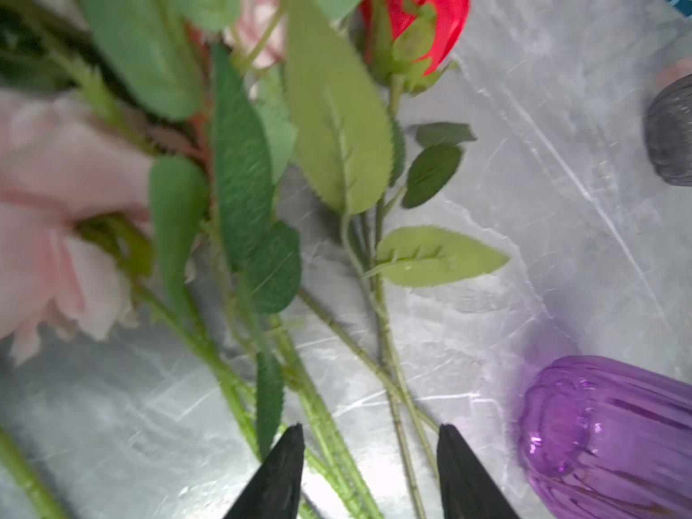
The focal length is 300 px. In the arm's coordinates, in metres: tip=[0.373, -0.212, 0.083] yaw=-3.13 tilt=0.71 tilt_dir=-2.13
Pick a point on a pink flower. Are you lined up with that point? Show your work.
Pink flower: pixel (51, 170)
Spot straight below the gripper: (315, 392)
Offset right in the image: about -0.083 m
Offset up in the image: about 0.072 m
Image right, in the arm's axes = (cos(yaw), sin(yaw)) = (cos(-3.13), sin(-3.13)) = (-1.000, -0.012)
Image up, in the arm's axes = (-sin(yaw), cos(yaw)) = (0.012, -1.000)
Move = offset right * image right + offset up * image up = -0.083 * (-1.000, -0.012) + 0.072 * (0.012, -1.000) = (0.084, -0.071) m
Goal = tip + move = (0.373, -0.212) + (0.084, -0.071) = (0.457, -0.283) m
Length of the move = sqrt(0.084^2 + (-0.071)^2) = 0.110 m
Lined up (within 0.02 m)? 0.110 >= 0.02, so no
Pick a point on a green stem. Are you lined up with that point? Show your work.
Green stem: pixel (27, 484)
Spot straight below the gripper: (315, 392)
Offset right in the image: about -0.107 m
Offset up in the image: about -0.020 m
Image right, in the arm's axes = (cos(yaw), sin(yaw)) = (cos(-3.13), sin(-3.13)) = (-1.000, -0.012)
Image up, in the arm's axes = (-sin(yaw), cos(yaw)) = (0.012, -1.000)
Move = offset right * image right + offset up * image up = -0.107 * (-1.000, -0.012) + (-0.020) * (0.012, -1.000) = (0.107, 0.021) m
Goal = tip + move = (0.373, -0.212) + (0.107, 0.021) = (0.480, -0.191) m
Length of the move = sqrt(0.107^2 + 0.021^2) = 0.109 m
Lined up (within 0.02 m)? 0.109 >= 0.02, so no
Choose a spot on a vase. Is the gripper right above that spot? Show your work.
Vase: pixel (651, 457)
Spot straight below the gripper: (315, 392)
Offset right in the image: about 0.147 m
Offset up in the image: about -0.029 m
Image right, in the arm's axes = (cos(yaw), sin(yaw)) = (cos(-3.13), sin(-3.13)) = (-1.000, -0.012)
Image up, in the arm's axes = (-sin(yaw), cos(yaw)) = (0.012, -1.000)
Move = offset right * image right + offset up * image up = 0.147 * (-1.000, -0.012) + (-0.029) * (0.012, -1.000) = (-0.147, 0.027) m
Goal = tip + move = (0.373, -0.212) + (-0.147, 0.027) = (0.226, -0.185) m
Length of the move = sqrt((-0.147)^2 + 0.027^2) = 0.149 m
Lined up (within 0.02 m)? 0.149 >= 0.02, so no
